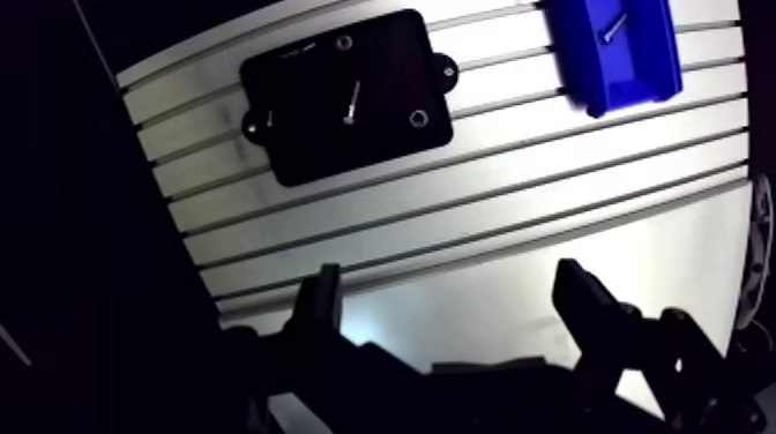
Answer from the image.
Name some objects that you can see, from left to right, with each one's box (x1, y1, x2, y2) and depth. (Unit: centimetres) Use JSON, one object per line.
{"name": "silver metal screw", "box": [335, 35, 353, 51], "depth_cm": 43.6}
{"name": "silver metal screw", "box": [409, 110, 428, 128], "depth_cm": 46.1}
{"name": "blue plastic bin", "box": [547, 0, 682, 118], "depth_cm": 42.6}

